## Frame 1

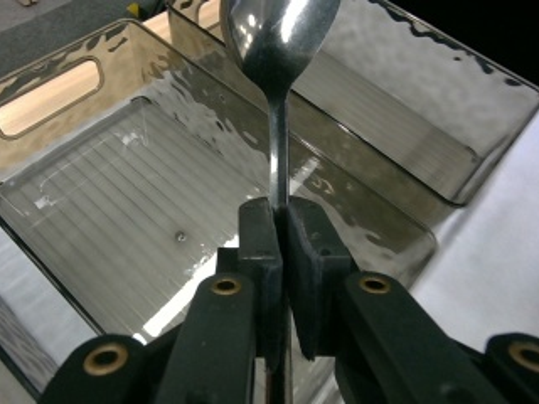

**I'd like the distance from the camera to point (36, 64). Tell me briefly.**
Looking through the camera, point (36, 64) is about 228 mm away.

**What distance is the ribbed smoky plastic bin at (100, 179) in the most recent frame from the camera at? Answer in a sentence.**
The ribbed smoky plastic bin at (100, 179) in the most recent frame lies at roughly 277 mm from the camera.

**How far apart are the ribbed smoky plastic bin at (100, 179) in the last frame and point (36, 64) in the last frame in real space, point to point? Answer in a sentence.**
A string stretched from the ribbed smoky plastic bin at (100, 179) in the last frame to point (36, 64) in the last frame would measure 89 mm.

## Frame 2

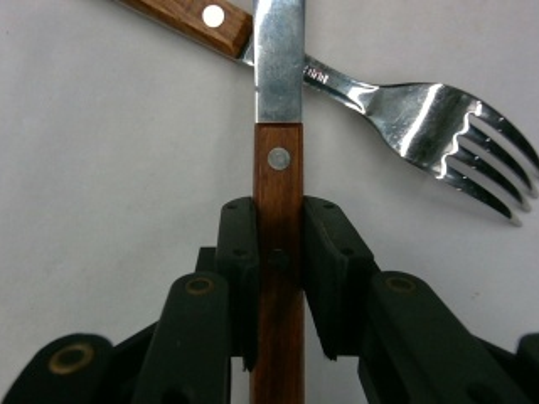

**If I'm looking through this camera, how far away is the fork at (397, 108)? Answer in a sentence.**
The camera is separated from the fork at (397, 108) by 106 mm.

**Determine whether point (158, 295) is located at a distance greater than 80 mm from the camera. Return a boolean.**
True

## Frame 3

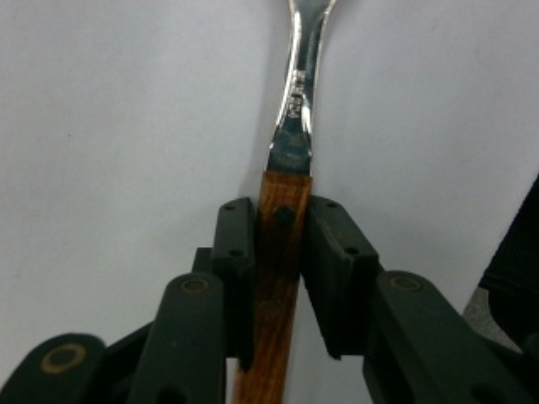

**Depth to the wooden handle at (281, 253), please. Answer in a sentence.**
From where the picture was taken, the wooden handle at (281, 253) is about 92 mm away.

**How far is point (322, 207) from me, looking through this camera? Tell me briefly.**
Point (322, 207) sits 89 mm from the camera.

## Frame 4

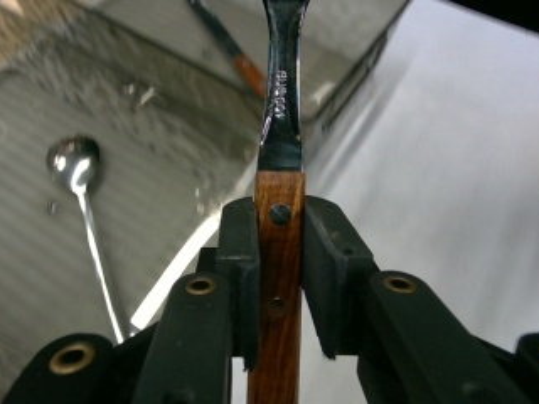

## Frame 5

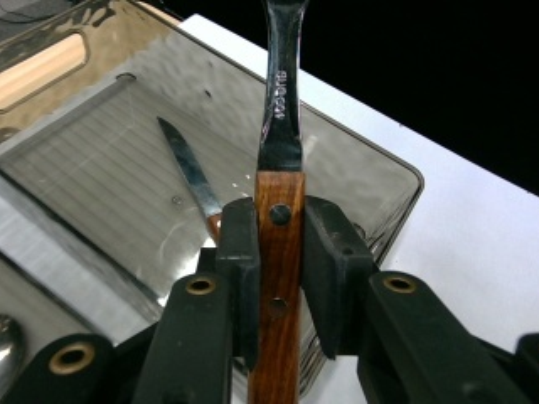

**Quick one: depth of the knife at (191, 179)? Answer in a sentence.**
From where the picture was taken, the knife at (191, 179) is about 276 mm away.

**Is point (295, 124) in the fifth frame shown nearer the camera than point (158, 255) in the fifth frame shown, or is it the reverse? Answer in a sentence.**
Between point (158, 255) in the fifth frame shown and point (295, 124) in the fifth frame shown, the nearer to the camera turns out to be point (295, 124) in the fifth frame shown.

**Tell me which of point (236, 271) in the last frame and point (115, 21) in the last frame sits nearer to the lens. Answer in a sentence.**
Of the two, point (236, 271) in the last frame and point (115, 21) in the last frame, the one nearest the camera is point (236, 271) in the last frame.

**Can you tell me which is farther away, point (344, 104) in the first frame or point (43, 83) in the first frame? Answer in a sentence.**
Checking point (344, 104) in the first frame against point (43, 83) in the first frame, the farther from the camera turns out to be point (344, 104) in the first frame.

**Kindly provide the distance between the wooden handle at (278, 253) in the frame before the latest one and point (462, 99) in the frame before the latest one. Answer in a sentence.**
The direct distance between the wooden handle at (278, 253) in the frame before the latest one and point (462, 99) in the frame before the latest one works out to 298 mm.

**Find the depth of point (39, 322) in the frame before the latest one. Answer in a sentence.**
The distance from the camera to point (39, 322) in the frame before the latest one is 208 mm.

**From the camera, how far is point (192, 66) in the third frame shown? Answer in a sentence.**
Measured from the camera, point (192, 66) in the third frame shown is 97 mm away.

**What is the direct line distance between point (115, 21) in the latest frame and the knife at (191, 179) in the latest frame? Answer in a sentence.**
Going straight from point (115, 21) in the latest frame to the knife at (191, 179) in the latest frame covers 142 mm.

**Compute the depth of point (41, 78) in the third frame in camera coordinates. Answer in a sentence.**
From where the picture was taken, point (41, 78) in the third frame is about 96 mm away.

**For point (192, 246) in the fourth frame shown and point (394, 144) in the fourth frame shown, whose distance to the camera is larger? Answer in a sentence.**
Between point (192, 246) in the fourth frame shown and point (394, 144) in the fourth frame shown, the greater distance from the camera belongs to point (394, 144) in the fourth frame shown.

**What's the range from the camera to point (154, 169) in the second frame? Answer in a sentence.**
Point (154, 169) in the second frame has a depth from the camera of 115 mm.

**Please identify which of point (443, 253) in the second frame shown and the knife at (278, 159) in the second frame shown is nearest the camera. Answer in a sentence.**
The nearer to the camera, of point (443, 253) in the second frame shown and the knife at (278, 159) in the second frame shown, is the knife at (278, 159) in the second frame shown.

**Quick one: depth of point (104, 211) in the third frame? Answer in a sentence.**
The distance from the camera to point (104, 211) in the third frame comes out to 106 mm.

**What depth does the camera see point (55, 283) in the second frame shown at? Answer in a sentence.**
Point (55, 283) in the second frame shown has a depth from the camera of 115 mm.

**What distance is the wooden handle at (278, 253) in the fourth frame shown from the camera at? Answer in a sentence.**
From the look of it, the wooden handle at (278, 253) in the fourth frame shown is 91 mm from the camera.

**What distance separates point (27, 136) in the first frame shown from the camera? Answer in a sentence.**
In camera coordinates, point (27, 136) in the first frame shown has a depth of 259 mm.

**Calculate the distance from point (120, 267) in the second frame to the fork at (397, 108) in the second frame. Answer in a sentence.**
Point (120, 267) in the second frame and the fork at (397, 108) in the second frame sit about 97 mm from each other.

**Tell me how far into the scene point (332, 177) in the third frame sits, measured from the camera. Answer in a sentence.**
In camera coordinates, point (332, 177) in the third frame has a depth of 105 mm.

